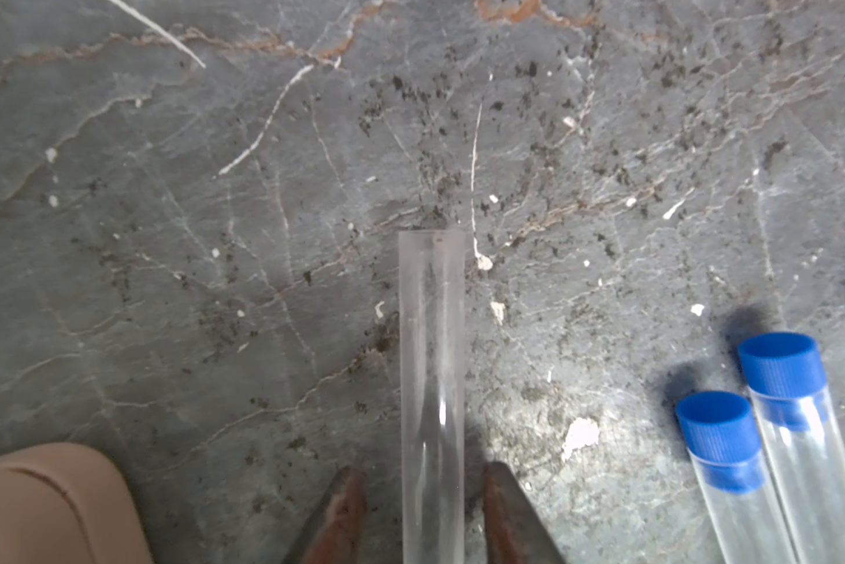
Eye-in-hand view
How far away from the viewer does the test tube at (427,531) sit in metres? 0.097 m.
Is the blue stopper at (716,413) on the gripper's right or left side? Right.
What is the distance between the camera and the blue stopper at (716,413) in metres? 0.096 m.
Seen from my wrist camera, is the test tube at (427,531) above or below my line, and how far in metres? Down 0.010 m.
